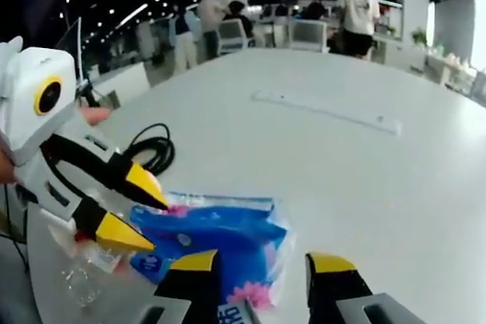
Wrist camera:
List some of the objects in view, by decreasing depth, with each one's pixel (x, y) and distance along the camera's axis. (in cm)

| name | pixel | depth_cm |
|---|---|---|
| white chair | [232, 38] | 230.6 |
| white chair | [306, 35] | 185.7 |
| white plastic strip | [372, 120] | 29.8 |
| black coiled cable | [163, 148] | 27.3 |
| blue plastic package | [247, 234] | 13.9 |

